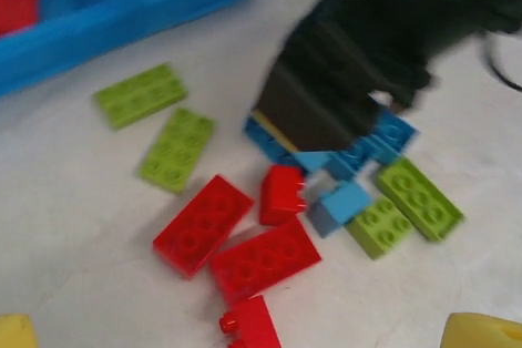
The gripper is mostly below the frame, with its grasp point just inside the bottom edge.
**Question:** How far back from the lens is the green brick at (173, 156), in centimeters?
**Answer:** approx. 30.3 cm

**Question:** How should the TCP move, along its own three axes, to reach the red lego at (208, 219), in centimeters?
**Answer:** 1.7 cm to the left; 7.6 cm down; 16.7 cm forward

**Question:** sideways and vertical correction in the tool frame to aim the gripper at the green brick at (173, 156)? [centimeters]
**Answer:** 4.3 cm to the left; 5.1 cm down

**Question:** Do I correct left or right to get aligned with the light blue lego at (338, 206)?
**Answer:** right

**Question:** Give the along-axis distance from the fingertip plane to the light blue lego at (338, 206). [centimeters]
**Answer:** approx. 17.7 cm

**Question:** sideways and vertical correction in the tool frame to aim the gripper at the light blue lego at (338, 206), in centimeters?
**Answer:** 6.7 cm to the right; 7.2 cm down

